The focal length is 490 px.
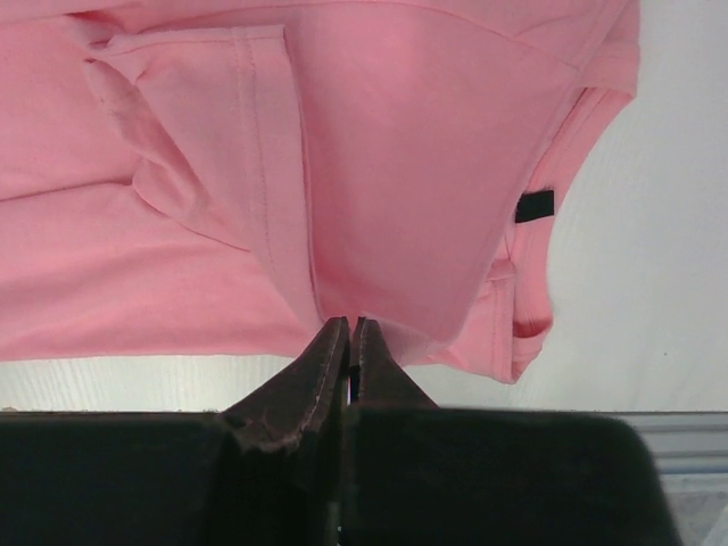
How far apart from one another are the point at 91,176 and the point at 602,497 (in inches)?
10.81

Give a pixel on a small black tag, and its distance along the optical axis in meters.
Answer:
[535,206], 0.270 meters

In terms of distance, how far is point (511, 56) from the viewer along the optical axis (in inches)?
8.84

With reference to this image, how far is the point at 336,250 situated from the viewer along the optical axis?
0.259 m

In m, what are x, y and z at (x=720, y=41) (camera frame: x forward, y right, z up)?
(0.239, 0.177, 0.115)

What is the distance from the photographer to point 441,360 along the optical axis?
0.316 metres

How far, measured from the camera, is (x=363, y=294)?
261 millimetres

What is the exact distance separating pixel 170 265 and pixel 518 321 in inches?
8.40

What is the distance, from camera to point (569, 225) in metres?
0.284

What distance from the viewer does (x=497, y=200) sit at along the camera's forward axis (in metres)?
0.254

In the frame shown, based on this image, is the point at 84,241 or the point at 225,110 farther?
the point at 84,241

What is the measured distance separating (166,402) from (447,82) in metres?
0.265

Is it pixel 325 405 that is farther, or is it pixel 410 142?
pixel 410 142

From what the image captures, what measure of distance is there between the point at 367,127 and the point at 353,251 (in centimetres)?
6.4

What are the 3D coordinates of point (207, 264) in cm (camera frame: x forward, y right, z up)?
(27.8, -8.9, 0.5)

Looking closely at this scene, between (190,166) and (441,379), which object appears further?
(441,379)

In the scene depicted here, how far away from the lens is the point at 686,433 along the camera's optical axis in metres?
0.386

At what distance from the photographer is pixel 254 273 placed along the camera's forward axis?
0.283 metres
